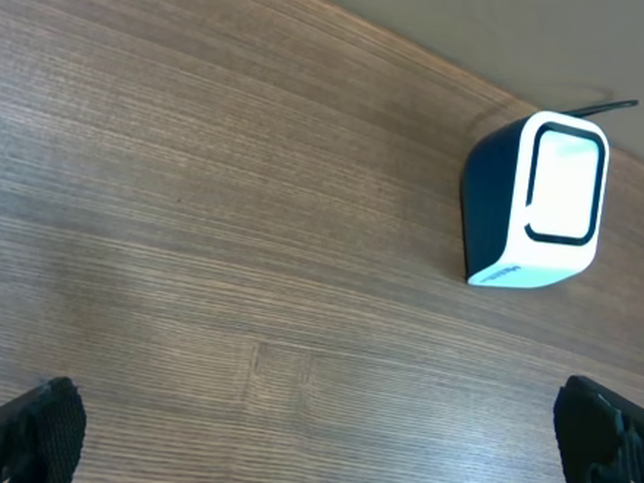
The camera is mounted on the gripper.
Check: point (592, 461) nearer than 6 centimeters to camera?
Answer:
no
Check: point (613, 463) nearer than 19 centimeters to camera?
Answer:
yes
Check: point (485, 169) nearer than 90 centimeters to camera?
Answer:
yes
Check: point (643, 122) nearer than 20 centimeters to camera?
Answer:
no
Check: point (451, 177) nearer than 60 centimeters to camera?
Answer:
yes
